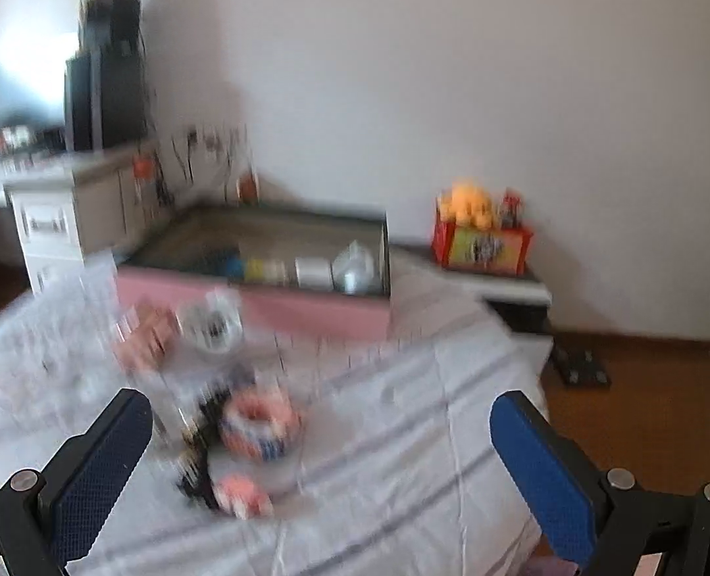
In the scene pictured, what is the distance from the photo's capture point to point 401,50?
123.3 centimetres

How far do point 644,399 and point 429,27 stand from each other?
171.6cm

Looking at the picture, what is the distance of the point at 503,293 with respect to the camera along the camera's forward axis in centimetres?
122.3

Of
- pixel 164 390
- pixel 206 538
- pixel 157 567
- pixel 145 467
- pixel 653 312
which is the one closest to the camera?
pixel 157 567

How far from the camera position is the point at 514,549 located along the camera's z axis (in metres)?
0.20

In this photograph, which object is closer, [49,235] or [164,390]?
[164,390]

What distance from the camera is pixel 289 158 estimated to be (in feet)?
4.62

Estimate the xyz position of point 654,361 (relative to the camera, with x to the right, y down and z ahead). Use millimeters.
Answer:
(1546, 378, 1641)

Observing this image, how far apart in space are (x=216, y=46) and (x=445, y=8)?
2.729 feet

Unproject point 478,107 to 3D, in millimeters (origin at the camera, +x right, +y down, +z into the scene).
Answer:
(457, -642, 1313)

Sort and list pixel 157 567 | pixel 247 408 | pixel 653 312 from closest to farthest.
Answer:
pixel 157 567, pixel 247 408, pixel 653 312

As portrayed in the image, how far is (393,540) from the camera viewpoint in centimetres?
20.1

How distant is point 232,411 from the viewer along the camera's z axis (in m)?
0.26

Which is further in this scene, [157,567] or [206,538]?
[206,538]

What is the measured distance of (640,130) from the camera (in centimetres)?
129.6

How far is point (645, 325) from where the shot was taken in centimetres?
170.4

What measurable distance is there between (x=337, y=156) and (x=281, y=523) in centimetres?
134.8

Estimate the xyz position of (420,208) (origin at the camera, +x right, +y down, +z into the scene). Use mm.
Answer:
(245, -296, 1485)

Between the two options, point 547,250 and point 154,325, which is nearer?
point 154,325

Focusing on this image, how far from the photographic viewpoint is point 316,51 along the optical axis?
1239mm

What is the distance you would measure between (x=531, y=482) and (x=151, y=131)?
64.96 inches

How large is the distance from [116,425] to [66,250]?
4.067 ft

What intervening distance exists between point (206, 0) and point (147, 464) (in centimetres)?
153.6
